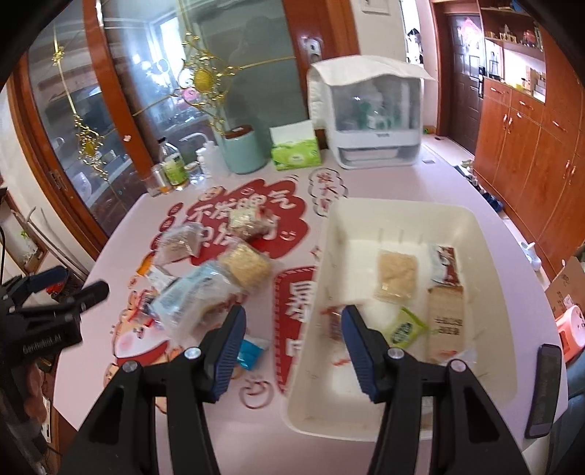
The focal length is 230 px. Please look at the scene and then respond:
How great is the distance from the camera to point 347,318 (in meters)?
0.108

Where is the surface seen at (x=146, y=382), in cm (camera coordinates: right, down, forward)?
(-5.6, 5.0, 6.0)

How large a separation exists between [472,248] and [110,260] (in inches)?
33.94

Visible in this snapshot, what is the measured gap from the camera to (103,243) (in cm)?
101.0

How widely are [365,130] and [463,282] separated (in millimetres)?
399

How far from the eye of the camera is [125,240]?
1.824ft

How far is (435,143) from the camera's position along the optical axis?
2174 mm

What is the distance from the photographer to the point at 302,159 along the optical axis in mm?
581

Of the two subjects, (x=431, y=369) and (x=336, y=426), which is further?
(x=336, y=426)

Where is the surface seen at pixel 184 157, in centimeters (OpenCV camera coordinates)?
(-37.8, -32.6, 66.1)

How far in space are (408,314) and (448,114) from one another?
331.5cm

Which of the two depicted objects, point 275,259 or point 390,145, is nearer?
point 275,259

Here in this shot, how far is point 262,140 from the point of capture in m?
0.641

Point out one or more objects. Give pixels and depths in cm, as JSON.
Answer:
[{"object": "pale grainy packet", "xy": [181, 243], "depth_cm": 41.6}, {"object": "small blue packet", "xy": [251, 351], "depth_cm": 27.2}, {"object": "white bin", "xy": [402, 206], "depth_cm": 31.2}, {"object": "yellow crumbly pack", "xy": [247, 269], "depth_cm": 35.2}, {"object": "pink tabletop", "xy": [421, 175], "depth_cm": 49.6}]

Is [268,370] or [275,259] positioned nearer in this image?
[268,370]

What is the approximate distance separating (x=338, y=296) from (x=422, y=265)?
0.152 m

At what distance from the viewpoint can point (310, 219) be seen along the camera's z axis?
0.449 meters

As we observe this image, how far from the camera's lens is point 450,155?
6.313ft
